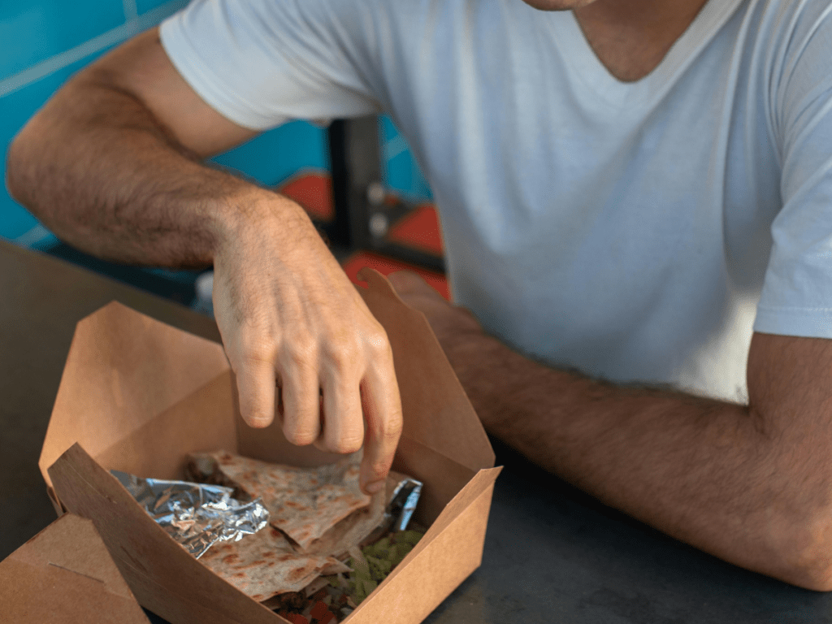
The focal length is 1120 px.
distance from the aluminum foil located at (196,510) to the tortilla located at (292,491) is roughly 5.9 centimeters
